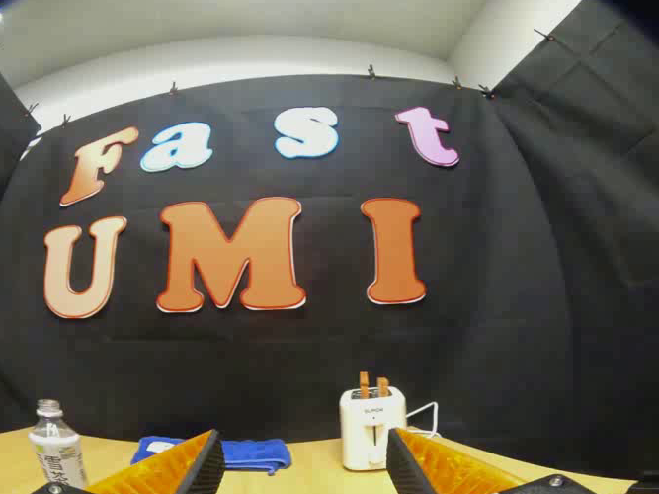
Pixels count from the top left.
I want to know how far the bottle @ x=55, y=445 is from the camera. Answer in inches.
Around 5.8 inches
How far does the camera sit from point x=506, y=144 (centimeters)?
Around 101.0 centimeters
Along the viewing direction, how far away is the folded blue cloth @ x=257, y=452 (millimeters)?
Around 511 millimeters
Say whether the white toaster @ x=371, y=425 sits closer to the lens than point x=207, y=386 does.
Yep
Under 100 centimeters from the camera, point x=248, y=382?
Yep
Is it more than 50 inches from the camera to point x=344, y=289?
Nope
